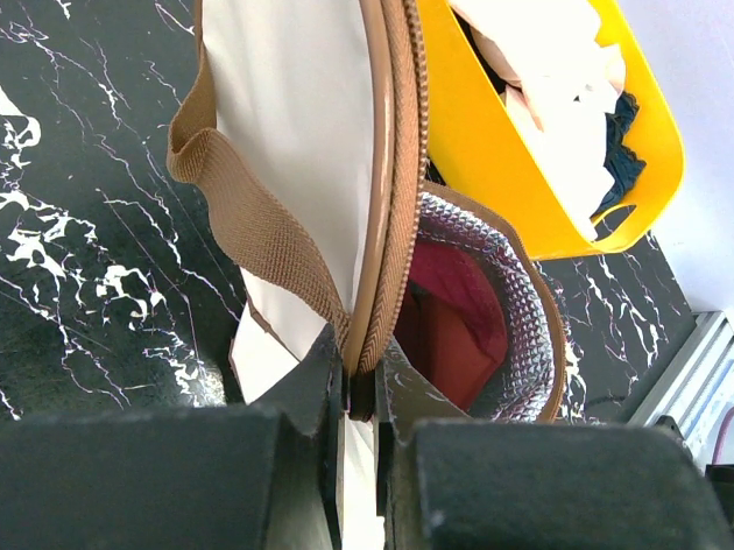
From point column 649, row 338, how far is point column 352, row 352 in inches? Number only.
23
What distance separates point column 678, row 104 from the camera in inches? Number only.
22
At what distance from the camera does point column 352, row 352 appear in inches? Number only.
4
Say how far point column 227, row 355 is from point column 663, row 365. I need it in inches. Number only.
21
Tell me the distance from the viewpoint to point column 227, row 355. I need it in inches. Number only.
13
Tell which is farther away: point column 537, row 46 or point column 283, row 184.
point column 537, row 46
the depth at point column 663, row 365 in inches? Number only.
23
